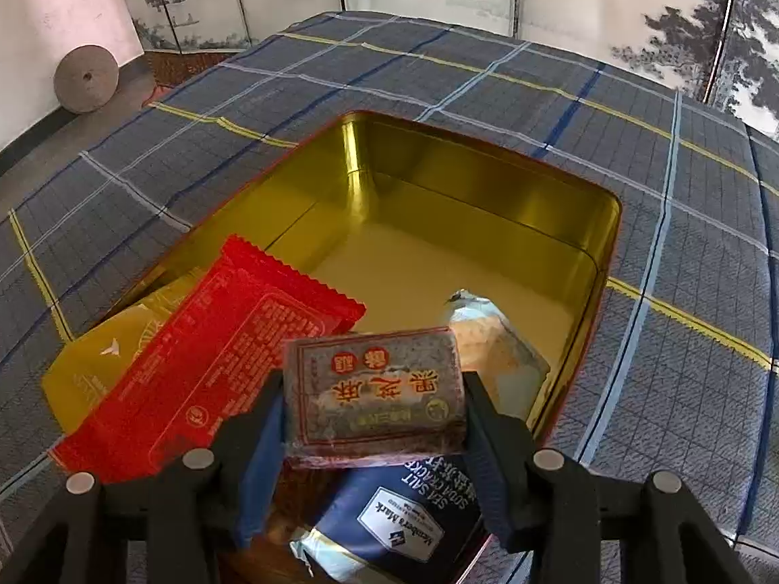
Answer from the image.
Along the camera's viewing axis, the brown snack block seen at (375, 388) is 104 millimetres out.
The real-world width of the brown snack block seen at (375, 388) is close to 46 millimetres.
